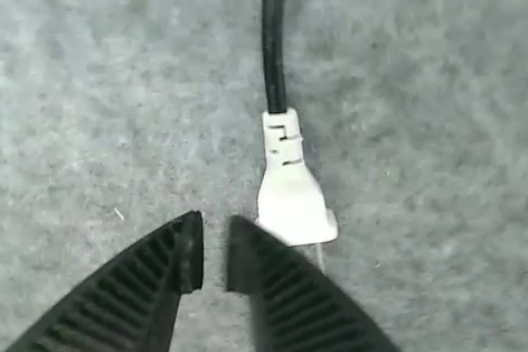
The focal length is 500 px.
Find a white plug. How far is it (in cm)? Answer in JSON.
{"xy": [293, 212], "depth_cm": 14.4}
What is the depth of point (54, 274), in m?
0.166
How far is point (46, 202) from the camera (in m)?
0.155
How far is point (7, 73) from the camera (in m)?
0.137
